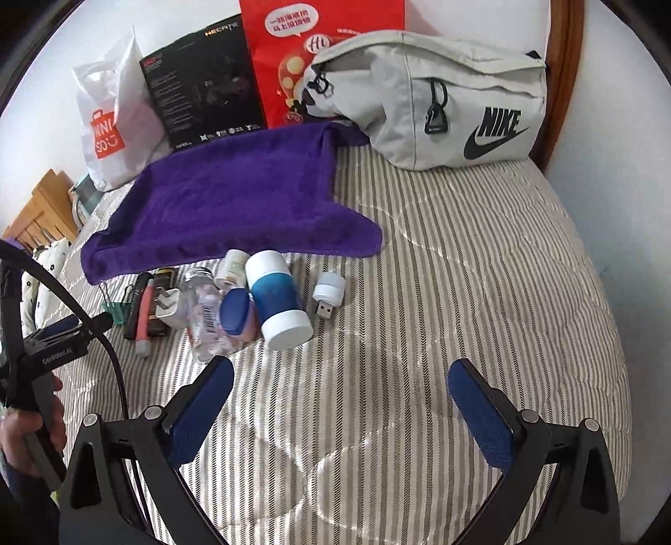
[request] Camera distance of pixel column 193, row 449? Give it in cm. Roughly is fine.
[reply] approx. 6 centimetres
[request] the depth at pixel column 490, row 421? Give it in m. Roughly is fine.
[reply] approx. 0.07 metres
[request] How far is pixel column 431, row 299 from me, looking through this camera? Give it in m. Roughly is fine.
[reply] approx. 0.21 metres
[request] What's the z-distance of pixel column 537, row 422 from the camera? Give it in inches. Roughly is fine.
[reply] approx. 2 inches
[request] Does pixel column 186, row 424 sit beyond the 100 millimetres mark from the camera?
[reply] no
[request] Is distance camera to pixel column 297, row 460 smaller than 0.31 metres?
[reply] yes
